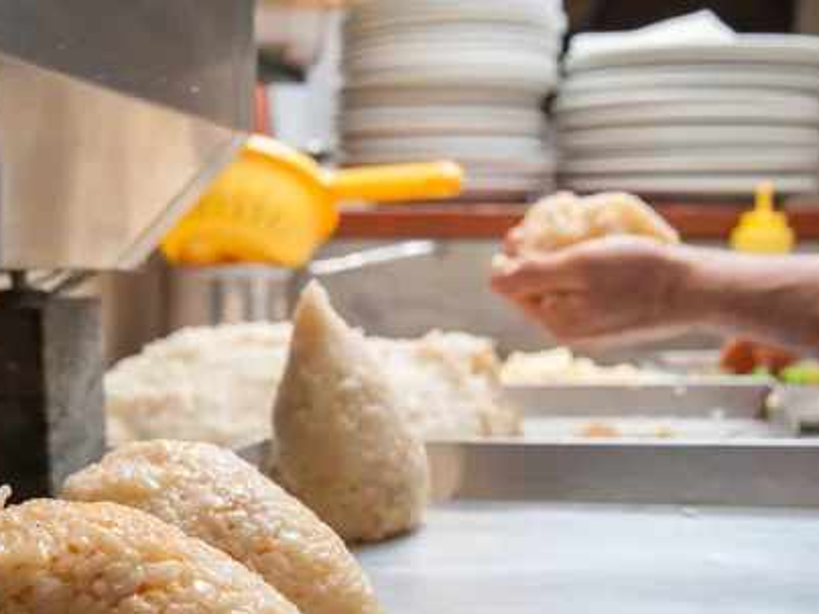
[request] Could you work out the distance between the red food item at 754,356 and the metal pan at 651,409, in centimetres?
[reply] The straight-line distance between the red food item at 754,356 and the metal pan at 651,409 is 16 centimetres.
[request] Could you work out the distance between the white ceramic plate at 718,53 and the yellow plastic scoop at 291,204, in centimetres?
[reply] The straight-line distance between the white ceramic plate at 718,53 and the yellow plastic scoop at 291,204 is 58 centimetres.
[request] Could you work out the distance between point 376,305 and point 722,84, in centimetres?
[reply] The straight-line distance between point 376,305 and point 722,84 is 41 centimetres.
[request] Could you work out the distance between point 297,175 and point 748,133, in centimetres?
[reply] The straight-line distance between point 297,175 and point 748,133 is 61 centimetres.
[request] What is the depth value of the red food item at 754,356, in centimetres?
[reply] In camera coordinates, the red food item at 754,356 has a depth of 164 centimetres.
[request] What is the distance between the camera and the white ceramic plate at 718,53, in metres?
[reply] Looking through the camera, the white ceramic plate at 718,53 is about 1.85 metres away.
